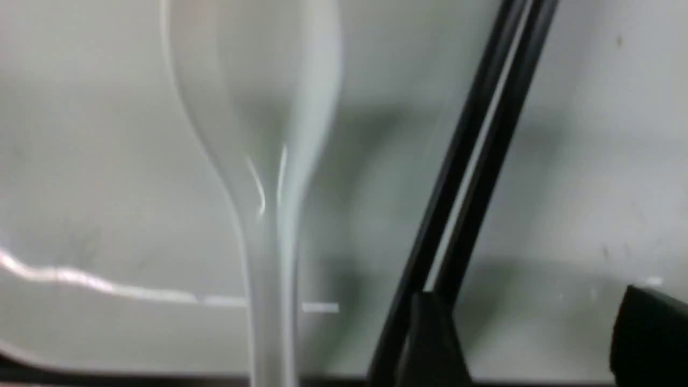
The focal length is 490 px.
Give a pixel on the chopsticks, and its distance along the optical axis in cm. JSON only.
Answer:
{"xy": [459, 160], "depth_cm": 14.7}

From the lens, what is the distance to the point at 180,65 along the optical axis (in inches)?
5.47

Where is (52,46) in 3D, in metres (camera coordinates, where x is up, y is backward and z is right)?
(0.044, -0.137, -0.085)

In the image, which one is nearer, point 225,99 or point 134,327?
point 225,99

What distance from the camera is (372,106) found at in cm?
14.2

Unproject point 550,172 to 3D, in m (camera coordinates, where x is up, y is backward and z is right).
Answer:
(0.009, -0.149, 0.060)

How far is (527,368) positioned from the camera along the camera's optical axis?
0.17 meters

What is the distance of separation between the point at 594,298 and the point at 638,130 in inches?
2.21

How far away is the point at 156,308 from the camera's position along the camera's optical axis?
0.544ft

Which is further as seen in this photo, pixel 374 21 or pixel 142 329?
pixel 142 329

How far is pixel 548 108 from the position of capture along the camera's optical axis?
142 millimetres

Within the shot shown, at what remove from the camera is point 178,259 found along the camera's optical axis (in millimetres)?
160

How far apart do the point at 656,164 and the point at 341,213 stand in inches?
3.78

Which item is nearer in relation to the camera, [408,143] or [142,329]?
[408,143]

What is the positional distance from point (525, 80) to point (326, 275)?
3.36 inches

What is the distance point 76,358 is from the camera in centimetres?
17.1

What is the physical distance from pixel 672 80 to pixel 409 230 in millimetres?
86

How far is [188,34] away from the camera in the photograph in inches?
5.35
